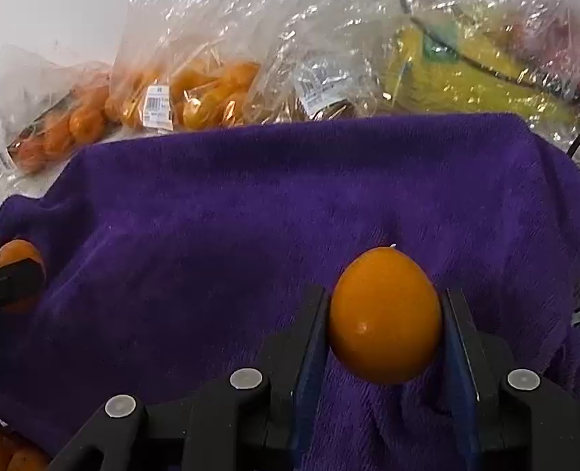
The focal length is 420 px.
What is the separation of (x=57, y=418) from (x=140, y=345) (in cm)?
6.9

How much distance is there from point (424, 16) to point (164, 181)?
20.8 centimetres

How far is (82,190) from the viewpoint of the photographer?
0.995ft

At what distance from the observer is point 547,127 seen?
0.680ft

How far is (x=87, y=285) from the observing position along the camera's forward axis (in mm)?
252

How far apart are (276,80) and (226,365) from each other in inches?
7.96

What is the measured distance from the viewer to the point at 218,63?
32.9 cm

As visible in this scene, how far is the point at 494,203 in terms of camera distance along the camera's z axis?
0.18 metres

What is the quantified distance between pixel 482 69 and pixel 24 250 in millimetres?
284

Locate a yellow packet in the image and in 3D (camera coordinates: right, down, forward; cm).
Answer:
[457, 69], at (10.1, -10.3, 23.1)

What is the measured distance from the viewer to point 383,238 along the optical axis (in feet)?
0.67

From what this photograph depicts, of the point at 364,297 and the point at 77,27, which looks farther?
the point at 77,27

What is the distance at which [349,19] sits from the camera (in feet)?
0.85

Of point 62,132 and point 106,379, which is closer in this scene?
point 106,379

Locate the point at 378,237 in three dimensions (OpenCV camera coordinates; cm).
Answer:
(4.4, 0.1, 20.7)

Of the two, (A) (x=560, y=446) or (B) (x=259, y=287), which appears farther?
(B) (x=259, y=287)

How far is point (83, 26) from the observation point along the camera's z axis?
40.9 centimetres

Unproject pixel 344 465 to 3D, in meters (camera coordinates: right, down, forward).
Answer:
(0.016, 0.086, 0.139)
